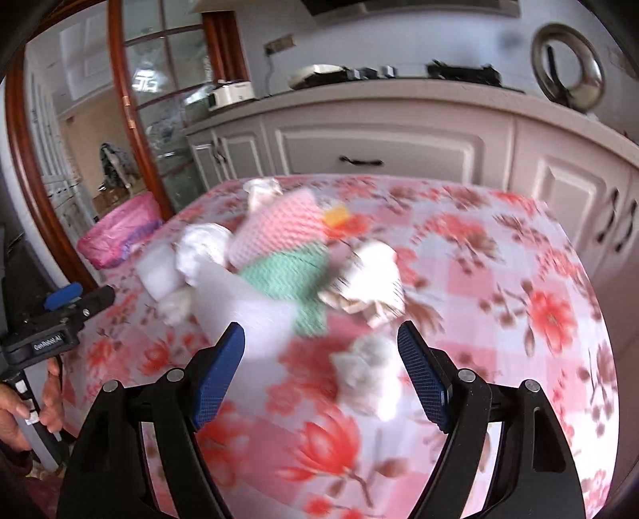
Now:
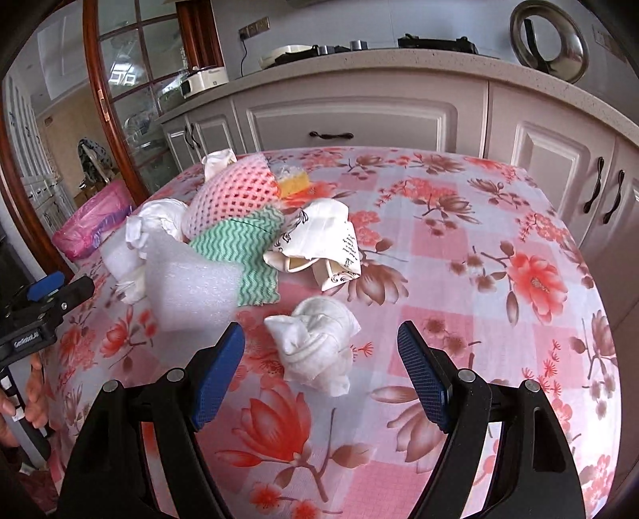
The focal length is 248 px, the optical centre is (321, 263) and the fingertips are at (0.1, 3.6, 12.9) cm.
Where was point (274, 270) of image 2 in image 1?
[326, 306]
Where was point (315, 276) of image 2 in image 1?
[364, 313]
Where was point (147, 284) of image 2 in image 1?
[197, 311]
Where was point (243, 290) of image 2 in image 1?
[295, 323]
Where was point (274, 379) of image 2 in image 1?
[327, 404]
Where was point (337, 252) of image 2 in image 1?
[387, 294]
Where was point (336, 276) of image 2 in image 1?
[384, 315]
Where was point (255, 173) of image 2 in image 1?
[303, 209]
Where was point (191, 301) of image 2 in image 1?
[253, 335]
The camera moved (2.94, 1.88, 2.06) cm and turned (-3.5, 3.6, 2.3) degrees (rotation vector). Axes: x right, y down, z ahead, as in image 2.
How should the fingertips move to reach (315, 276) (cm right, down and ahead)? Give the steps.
In image 1: (364, 313)
Lens distortion: small
Corrected for the turn = (364, 313) rotated by (3.5, -3.6, -2.3) degrees = (349, 296)
Parallax in x = 349 - 315 = 34 px
Pixels from centre = 349 - 321 = 28 px
Depth = (focal length * move right - pixels from centre * move ahead) / parallax = (248 * 2.94 - 28 * 2.06) / 34 = (729.12 - 57.68) / 34 = 671.44 / 34 = 19.7 cm
Right of the camera = (x - centre x) * depth / focal length = (315 - 321) * 19.7 / 248 = -0.5 cm
Down from the camera = (y - centre y) * depth / focal length = (276 - 263) * 19.7 / 248 = 1.0 cm
From the fingertips = (right, down, depth) - fingertips = (-0.5, 1.0, 19.7) - (0.1, 3.6, 12.9) = (-0.6, -2.6, 6.8) cm
If I closed now, would that point be between the fingertips? no
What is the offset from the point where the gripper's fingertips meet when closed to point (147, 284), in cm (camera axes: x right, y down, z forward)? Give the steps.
In image 1: (197, 311)
Lens distortion: too large to triangulate
Depth by eye: about 16.2 cm
Right of the camera: about -14.0 cm
Down from the camera: about 1.6 cm
From the fingertips = (right, down, depth) - fingertips = (-14.0, 1.6, 16.2) - (0.1, 3.6, 12.9) = (-14.1, -2.0, 3.3) cm
If I closed now, would that point be between the fingertips? no
